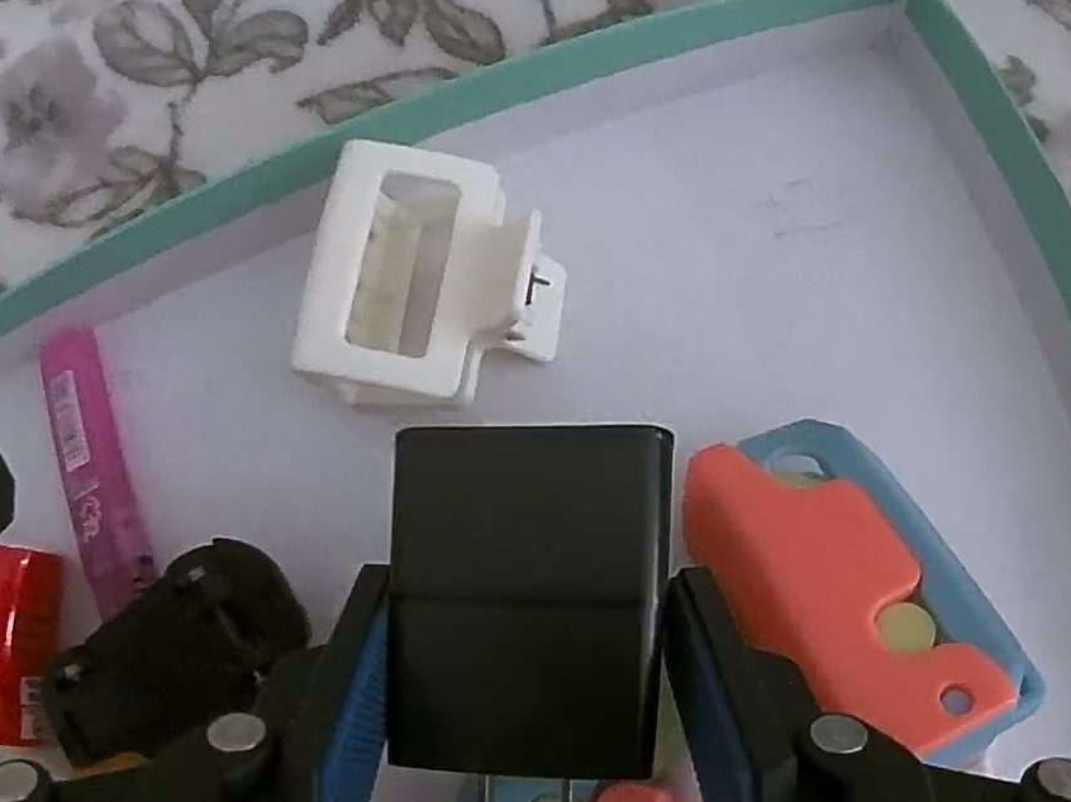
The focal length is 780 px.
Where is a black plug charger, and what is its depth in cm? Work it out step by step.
Location: (529, 538)
Edges: (389, 593), (660, 605)
Size in the image = √((660 − 389)² + (605 − 593)²) = 271 px
Actual size ≈ 3.8 cm
Depth = focal length × actual size / size in the image = 780 × 3.8 / 271 = 10.9 cm
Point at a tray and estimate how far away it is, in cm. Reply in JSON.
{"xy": [798, 200], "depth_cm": 16.9}
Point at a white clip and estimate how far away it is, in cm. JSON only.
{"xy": [424, 275], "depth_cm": 15.3}
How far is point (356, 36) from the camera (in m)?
0.20
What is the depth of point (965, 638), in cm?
10.0
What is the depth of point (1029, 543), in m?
0.14
